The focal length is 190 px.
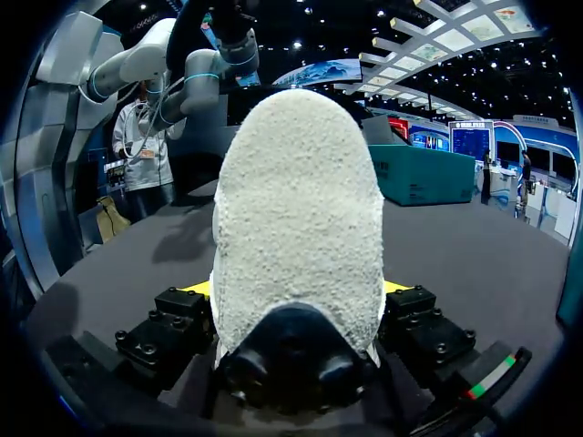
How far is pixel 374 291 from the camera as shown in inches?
2.30

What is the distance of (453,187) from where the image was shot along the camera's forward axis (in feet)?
1.28

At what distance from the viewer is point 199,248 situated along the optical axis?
0.23 m

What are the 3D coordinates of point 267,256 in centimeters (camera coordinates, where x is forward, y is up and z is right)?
(5.8, -1.4, -0.9)

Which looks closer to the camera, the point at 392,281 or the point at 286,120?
the point at 286,120

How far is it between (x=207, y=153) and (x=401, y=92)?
735.3 centimetres

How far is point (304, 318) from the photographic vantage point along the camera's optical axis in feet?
0.17

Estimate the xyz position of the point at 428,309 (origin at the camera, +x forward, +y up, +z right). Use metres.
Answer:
(0.062, -0.044, 0.059)

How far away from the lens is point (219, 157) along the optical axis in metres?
2.45

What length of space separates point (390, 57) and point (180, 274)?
7.13 meters

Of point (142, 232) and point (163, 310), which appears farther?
point (142, 232)

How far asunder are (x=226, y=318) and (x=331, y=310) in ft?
0.12

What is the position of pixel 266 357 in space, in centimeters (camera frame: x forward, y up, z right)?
(4.4, -4.3, -0.9)

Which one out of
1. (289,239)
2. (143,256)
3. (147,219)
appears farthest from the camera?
(147,219)

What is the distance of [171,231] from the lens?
0.29 metres

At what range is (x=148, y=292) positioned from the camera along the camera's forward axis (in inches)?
5.46

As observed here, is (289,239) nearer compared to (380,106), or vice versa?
(289,239)

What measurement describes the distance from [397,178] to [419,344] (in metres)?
0.44

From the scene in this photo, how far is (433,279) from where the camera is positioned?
6.02 inches

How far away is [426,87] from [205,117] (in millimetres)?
7606

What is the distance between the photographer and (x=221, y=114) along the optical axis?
2.31 meters

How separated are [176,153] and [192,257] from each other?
9.170ft

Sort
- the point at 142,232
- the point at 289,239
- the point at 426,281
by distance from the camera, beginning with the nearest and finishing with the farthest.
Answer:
the point at 289,239, the point at 426,281, the point at 142,232
